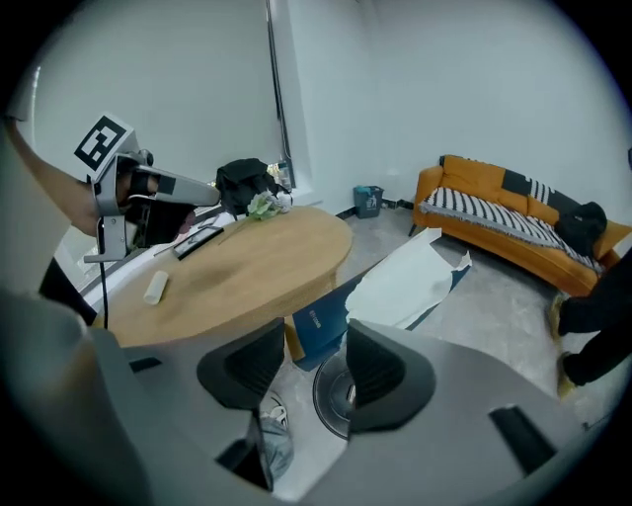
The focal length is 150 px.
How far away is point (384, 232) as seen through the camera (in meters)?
1.21

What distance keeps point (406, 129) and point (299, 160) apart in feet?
3.71

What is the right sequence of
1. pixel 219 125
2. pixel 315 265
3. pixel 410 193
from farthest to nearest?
1. pixel 410 193
2. pixel 219 125
3. pixel 315 265

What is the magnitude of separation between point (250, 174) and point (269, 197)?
47.5 centimetres

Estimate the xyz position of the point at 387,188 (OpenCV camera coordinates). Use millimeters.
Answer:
(794, -720, 1556)

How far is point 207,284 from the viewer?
30.4 cm

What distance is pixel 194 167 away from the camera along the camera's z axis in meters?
0.69

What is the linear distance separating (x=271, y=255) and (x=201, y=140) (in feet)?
3.12

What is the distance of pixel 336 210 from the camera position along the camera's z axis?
4.417 feet

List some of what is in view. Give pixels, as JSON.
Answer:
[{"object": "bin", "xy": [334, 393]}]

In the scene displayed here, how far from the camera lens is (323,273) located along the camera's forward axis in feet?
0.99

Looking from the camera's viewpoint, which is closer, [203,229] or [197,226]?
[203,229]

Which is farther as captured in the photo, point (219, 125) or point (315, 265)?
point (219, 125)

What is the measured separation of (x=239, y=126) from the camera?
0.77m

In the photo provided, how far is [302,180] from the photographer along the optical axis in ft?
3.70

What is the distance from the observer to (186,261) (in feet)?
1.27

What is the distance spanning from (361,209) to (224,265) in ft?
4.30

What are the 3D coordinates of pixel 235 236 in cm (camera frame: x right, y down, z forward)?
(-28.2, -4.9, 47.3)
